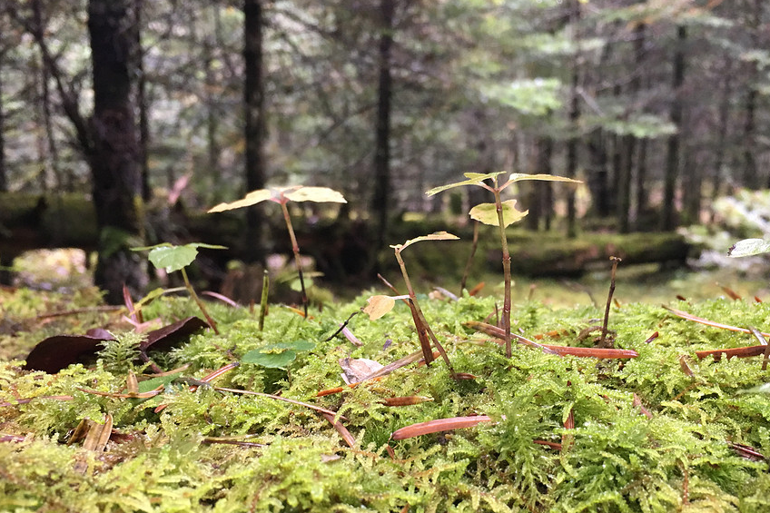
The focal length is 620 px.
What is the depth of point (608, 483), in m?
0.12
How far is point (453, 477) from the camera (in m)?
0.13
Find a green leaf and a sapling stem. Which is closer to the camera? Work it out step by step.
Green leaf: at (282, 196), depth: about 17.9 cm
Sapling stem: at (506, 270), depth: about 15.5 cm
Comparison: 15.5 < 17.9
Closer to the camera: sapling stem
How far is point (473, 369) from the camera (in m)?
0.16
